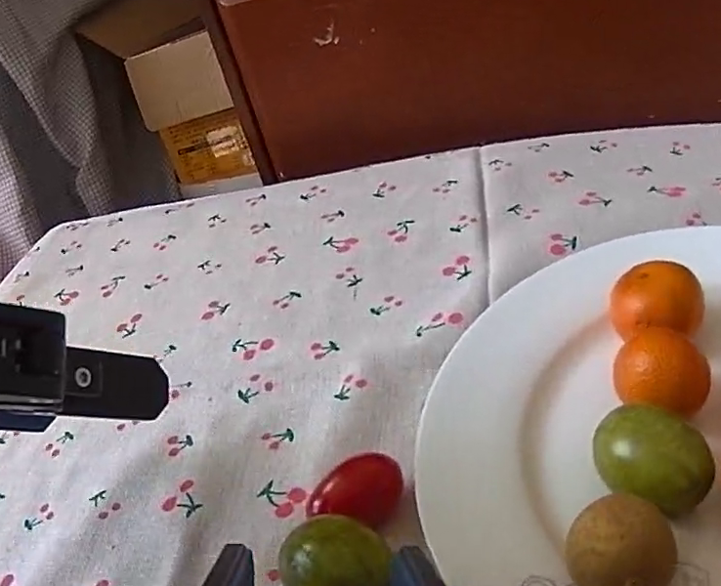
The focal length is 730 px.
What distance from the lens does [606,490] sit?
19.0 centimetres

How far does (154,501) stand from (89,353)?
3.41 inches

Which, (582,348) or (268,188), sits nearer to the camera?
(582,348)

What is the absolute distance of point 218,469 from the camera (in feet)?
0.792

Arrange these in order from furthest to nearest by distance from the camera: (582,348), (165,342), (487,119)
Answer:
(487,119), (165,342), (582,348)

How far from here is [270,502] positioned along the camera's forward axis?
22.5 centimetres

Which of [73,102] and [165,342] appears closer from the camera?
[165,342]

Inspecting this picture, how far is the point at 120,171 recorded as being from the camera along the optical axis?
60.5 centimetres

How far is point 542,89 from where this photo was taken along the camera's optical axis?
388 millimetres

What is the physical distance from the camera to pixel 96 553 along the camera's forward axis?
0.221 meters

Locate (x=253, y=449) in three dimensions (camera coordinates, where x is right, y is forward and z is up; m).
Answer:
(-0.037, 0.246, -0.054)

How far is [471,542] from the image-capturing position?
17.8 cm

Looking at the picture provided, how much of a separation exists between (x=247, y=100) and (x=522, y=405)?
30.0 cm

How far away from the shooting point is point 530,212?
0.327 metres

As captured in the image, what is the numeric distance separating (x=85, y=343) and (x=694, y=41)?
0.354 metres

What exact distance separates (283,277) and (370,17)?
163mm

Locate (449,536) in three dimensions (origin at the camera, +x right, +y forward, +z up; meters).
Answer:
(0.024, 0.180, -0.062)

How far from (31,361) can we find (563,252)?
0.211 m

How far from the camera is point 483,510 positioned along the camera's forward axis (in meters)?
0.188

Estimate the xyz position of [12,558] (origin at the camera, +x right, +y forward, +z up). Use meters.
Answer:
(-0.125, 0.227, -0.092)

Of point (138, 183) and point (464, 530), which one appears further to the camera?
point (138, 183)

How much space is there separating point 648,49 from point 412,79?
0.439 ft

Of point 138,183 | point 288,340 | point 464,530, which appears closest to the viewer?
point 464,530
